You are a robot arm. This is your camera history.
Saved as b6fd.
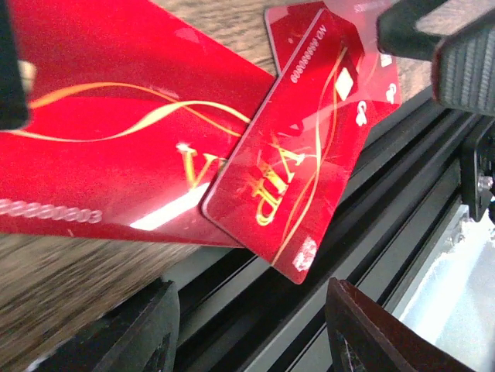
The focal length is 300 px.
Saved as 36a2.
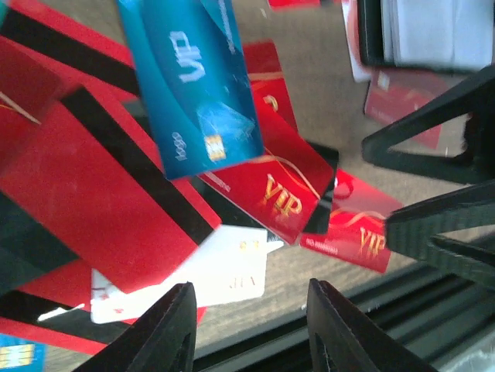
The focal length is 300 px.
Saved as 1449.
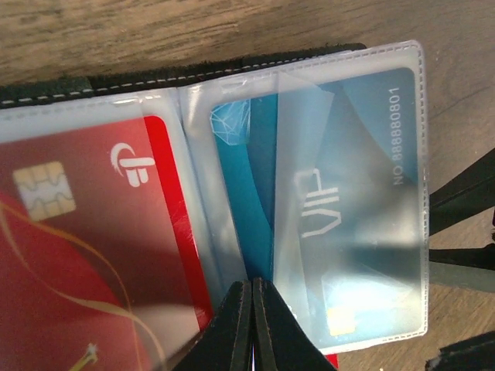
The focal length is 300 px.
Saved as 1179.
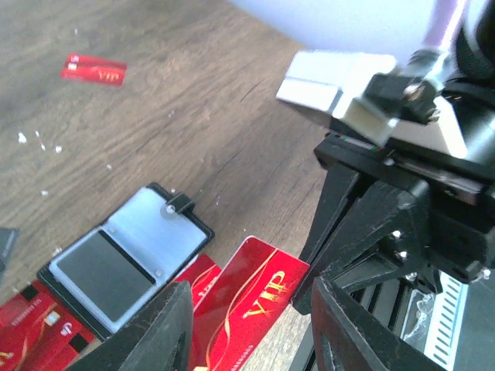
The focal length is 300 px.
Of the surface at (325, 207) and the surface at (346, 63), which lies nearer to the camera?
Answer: the surface at (346, 63)
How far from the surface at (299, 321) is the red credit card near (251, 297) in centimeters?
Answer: 22.7 cm
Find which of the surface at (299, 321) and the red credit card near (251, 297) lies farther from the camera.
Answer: the surface at (299, 321)
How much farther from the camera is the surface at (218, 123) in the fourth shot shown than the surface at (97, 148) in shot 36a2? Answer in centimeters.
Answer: 34.0 cm
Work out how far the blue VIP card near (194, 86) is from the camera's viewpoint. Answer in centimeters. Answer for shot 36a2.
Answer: 14.1 cm
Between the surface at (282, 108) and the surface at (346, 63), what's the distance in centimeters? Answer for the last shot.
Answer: 41.4 cm
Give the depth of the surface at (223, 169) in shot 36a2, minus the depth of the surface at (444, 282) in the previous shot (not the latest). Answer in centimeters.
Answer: 3.6 cm
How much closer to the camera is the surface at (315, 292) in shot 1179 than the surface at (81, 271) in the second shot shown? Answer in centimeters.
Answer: 3.2 cm
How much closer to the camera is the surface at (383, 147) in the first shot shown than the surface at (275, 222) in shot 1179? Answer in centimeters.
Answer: 22.2 cm
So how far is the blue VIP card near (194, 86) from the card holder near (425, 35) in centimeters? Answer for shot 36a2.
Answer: 16.8 cm
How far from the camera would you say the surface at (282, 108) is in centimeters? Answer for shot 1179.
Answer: 51.5 cm
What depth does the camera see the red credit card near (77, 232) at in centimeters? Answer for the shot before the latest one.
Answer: 6.9 cm
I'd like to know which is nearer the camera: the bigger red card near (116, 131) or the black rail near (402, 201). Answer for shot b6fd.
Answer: the bigger red card
